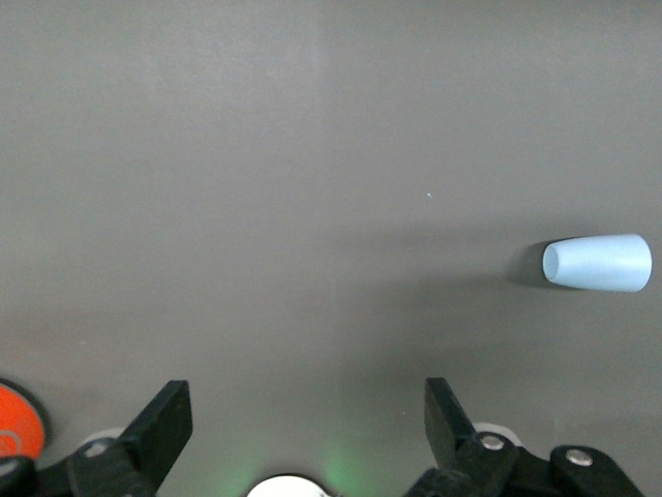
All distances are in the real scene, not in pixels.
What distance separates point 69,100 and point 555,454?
1.981 ft

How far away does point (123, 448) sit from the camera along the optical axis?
0.112 m

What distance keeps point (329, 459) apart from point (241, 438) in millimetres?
148

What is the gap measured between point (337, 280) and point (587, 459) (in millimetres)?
478

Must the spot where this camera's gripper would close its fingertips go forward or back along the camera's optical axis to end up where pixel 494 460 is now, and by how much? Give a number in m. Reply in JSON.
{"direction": "back", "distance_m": 0.066}

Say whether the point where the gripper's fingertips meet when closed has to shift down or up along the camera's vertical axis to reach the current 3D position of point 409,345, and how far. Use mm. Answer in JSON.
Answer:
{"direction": "down", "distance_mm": 76}

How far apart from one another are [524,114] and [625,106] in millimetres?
129

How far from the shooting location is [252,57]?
0.486m

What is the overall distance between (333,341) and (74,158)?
0.428 m

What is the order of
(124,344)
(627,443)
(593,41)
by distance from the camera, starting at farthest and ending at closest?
(627,443) > (124,344) > (593,41)

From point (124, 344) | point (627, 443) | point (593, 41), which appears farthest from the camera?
point (627, 443)

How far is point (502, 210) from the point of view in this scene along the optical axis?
0.546m

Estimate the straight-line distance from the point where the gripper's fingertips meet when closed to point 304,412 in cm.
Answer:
50.5

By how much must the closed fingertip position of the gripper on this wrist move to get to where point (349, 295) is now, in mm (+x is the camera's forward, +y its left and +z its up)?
(412, -32, 1)

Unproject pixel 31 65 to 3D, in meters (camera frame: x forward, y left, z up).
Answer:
(0.485, 0.369, 0.228)

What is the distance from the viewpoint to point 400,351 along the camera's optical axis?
0.603 m

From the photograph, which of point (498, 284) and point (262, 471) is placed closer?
point (498, 284)

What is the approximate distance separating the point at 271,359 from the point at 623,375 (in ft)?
1.796

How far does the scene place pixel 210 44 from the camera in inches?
18.95

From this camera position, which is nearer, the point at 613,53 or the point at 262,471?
the point at 613,53

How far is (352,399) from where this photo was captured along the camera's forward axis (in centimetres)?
62.5

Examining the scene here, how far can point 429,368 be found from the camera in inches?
24.07

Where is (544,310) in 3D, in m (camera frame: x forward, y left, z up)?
(0.589, -0.311, -0.084)

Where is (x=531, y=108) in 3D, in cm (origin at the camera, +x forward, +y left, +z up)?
(50.8, -25.1, 18.5)

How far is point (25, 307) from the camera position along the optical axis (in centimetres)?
57.3

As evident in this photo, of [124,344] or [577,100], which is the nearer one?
[577,100]

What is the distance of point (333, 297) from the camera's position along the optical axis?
0.577 meters
